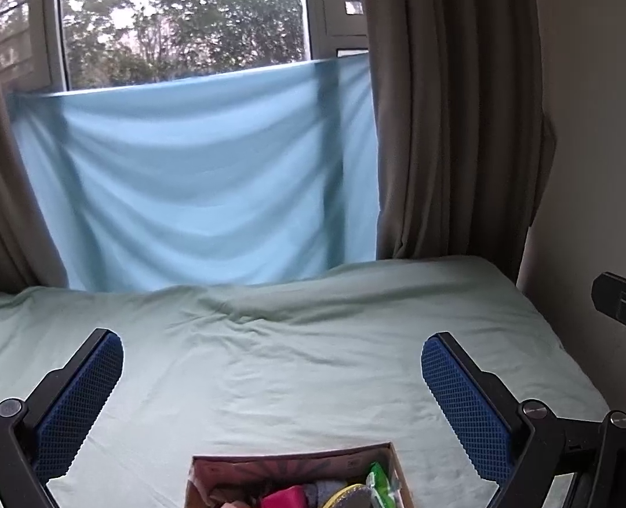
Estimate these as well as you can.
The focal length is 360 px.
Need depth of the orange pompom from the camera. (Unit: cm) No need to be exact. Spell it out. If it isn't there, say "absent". absent
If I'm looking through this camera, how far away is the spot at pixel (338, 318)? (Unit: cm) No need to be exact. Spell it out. ninety-five centimetres
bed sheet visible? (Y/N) Y
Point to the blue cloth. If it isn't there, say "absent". (192, 179)
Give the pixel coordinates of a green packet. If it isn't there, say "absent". (384, 497)
